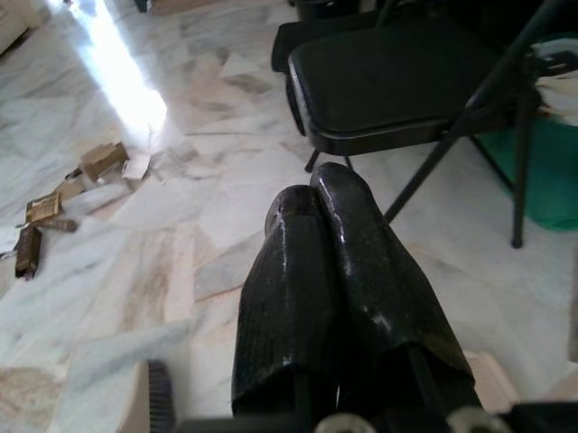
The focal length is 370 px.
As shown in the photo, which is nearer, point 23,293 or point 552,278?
point 552,278

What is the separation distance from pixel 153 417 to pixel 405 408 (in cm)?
81.1

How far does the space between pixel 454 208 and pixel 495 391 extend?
45.5 cm

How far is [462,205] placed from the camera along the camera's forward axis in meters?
0.957

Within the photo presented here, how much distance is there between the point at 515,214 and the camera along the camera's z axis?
0.789 meters

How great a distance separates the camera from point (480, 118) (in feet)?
1.876

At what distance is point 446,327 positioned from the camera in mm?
83

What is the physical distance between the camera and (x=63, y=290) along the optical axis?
3.399ft

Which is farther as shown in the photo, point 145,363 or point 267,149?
point 267,149

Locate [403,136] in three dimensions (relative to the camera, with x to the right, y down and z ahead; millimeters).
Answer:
(179, -121, 586)

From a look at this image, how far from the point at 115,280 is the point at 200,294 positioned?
0.910ft

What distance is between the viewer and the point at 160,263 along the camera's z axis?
1031mm

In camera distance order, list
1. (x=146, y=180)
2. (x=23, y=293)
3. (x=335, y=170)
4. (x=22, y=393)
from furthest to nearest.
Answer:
1. (x=146, y=180)
2. (x=23, y=293)
3. (x=22, y=393)
4. (x=335, y=170)

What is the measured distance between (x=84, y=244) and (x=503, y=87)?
117.6 centimetres

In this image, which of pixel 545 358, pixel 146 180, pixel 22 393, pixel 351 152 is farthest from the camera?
pixel 146 180

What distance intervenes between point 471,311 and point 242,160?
829mm

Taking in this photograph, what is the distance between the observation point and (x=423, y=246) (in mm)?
905

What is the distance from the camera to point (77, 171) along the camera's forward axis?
139.1 centimetres

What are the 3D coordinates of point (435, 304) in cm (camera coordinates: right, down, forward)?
(3.2, 2.0, 8.0)

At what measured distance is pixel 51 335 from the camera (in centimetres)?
94.9

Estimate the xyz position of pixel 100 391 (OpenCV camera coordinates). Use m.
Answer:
(-0.436, 0.411, 0.828)

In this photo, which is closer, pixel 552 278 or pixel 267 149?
pixel 552 278

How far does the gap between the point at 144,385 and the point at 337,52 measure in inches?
32.35
